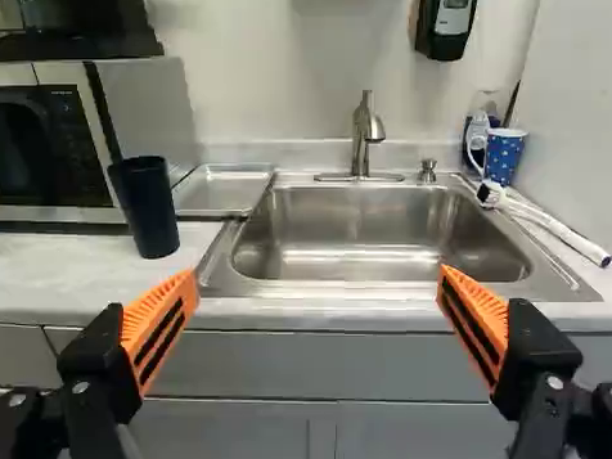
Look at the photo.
Of the blue dotted mug and the dark cup, which has the smaller depth?
the dark cup
What's the end-to-end length of the dark cup?
about 174 millimeters
Checking: how far is the sink from my camera right now?
about 828 millimeters
Distance of the blue dotted mug relative to the shallow metal tray?
about 735 millimeters
